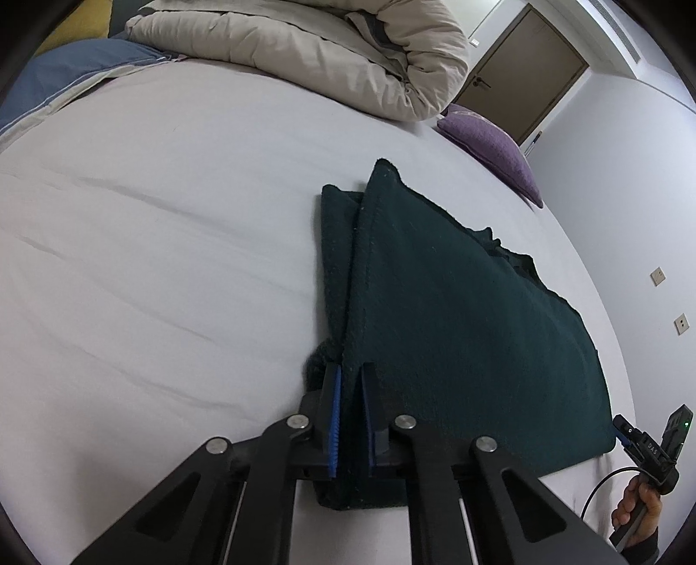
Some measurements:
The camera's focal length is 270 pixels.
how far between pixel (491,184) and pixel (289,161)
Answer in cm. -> Approximately 53.4 cm
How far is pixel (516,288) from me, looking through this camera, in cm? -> Approximately 23.0 cm
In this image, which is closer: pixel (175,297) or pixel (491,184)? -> Pixel (175,297)
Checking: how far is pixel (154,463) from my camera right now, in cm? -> Approximately 7.0 cm
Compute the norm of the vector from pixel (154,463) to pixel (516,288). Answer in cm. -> Approximately 30.3 cm
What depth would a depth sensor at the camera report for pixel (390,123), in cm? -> Approximately 43.3 cm
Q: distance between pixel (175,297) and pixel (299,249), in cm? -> Approximately 8.2 cm
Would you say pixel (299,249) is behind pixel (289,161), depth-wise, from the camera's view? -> No
